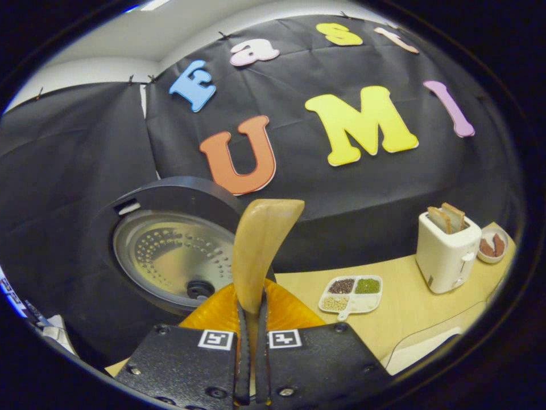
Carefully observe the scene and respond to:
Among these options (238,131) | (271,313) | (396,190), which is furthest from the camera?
(238,131)

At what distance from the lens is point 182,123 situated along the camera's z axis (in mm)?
686

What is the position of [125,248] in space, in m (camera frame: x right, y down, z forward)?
(-0.150, 0.051, 0.137)

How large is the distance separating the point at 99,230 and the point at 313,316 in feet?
0.653

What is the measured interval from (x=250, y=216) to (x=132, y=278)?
0.196m

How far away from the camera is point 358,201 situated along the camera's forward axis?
0.561 meters

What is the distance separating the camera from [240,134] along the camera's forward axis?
62.2 centimetres

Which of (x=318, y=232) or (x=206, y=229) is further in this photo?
(x=318, y=232)

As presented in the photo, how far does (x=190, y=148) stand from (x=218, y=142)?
155 millimetres

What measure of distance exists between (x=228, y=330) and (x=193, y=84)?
39.19 inches

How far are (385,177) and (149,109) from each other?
3.796 ft

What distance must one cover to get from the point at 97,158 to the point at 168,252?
0.925 metres

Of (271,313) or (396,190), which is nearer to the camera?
(271,313)

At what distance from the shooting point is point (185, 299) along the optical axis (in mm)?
182

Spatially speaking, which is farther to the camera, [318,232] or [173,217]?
[318,232]

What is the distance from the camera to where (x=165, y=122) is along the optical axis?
27.51 inches

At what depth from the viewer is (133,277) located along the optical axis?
15.3cm

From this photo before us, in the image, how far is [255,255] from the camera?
3.46 inches

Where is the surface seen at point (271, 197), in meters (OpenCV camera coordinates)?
(-0.004, -0.030, 0.627)

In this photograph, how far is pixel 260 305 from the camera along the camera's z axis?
0.315 feet

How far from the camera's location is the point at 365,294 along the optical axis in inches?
14.42

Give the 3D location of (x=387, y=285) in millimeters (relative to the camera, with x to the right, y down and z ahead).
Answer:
(326, 242, 384)

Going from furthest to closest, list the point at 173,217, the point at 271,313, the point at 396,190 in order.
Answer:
the point at 396,190 > the point at 173,217 > the point at 271,313
